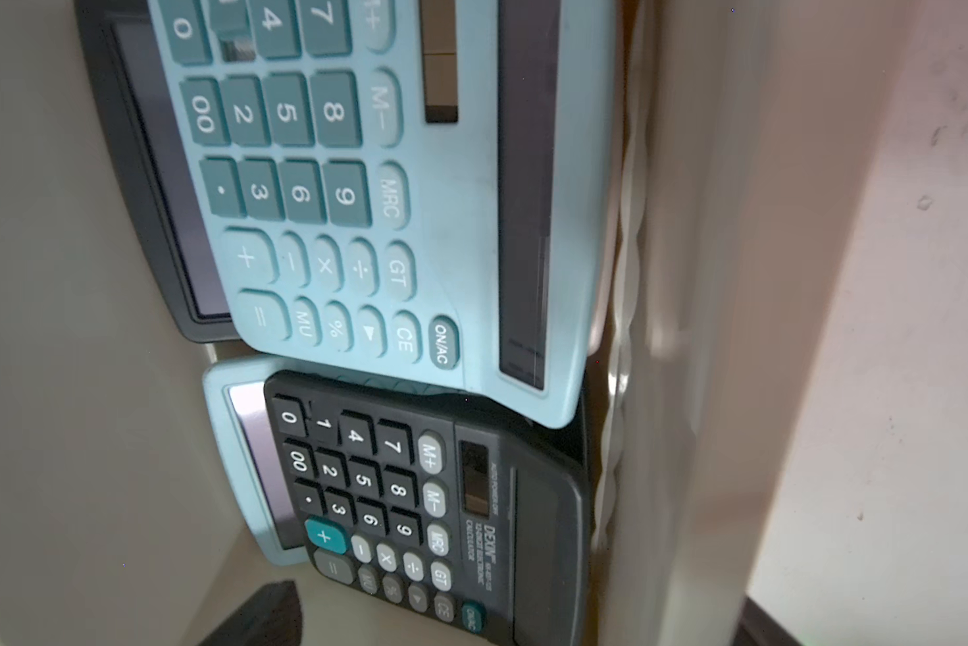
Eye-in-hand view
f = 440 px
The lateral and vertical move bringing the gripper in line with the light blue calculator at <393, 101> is 0.032 metres to the left and 0.093 metres up.
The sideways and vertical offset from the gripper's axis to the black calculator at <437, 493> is 0.029 metres to the left and 0.036 metres down.
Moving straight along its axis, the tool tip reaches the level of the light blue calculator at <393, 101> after 0.076 metres.
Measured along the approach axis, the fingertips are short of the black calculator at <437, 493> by 0.073 metres.
